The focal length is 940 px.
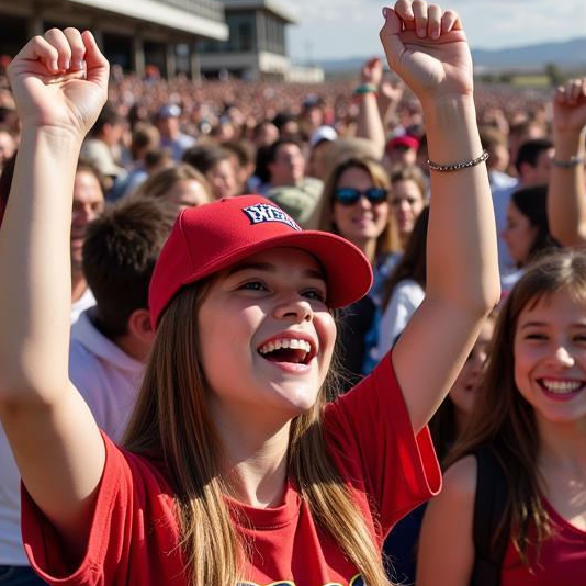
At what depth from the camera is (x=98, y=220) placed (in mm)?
2876

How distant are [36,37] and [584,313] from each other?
1542mm

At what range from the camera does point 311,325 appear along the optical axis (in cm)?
173

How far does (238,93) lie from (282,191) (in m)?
23.6

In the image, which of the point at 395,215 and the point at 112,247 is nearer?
the point at 112,247

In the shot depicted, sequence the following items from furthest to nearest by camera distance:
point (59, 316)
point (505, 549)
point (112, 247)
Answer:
1. point (112, 247)
2. point (505, 549)
3. point (59, 316)

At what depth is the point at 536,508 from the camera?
230cm

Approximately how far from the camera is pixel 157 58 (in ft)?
158

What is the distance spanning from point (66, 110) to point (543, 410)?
4.75ft

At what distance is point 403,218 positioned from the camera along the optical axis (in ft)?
16.1

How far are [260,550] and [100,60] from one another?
3.01 ft

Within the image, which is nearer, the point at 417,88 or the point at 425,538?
the point at 417,88

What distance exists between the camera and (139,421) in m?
1.84

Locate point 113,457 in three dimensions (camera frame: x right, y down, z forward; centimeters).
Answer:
(-29, 27, 159)

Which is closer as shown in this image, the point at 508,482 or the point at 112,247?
the point at 508,482

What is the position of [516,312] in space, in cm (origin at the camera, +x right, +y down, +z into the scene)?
(61, 5, 255)

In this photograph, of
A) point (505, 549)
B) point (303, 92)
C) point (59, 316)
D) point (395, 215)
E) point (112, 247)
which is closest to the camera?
point (59, 316)

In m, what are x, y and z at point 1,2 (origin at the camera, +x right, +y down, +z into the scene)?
(-8.03, -7.99, 25.53)

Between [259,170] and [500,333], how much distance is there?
179 inches

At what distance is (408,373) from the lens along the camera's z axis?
1888 millimetres

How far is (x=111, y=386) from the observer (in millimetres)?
2801

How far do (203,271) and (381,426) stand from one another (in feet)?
1.74

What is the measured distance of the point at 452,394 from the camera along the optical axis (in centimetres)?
321
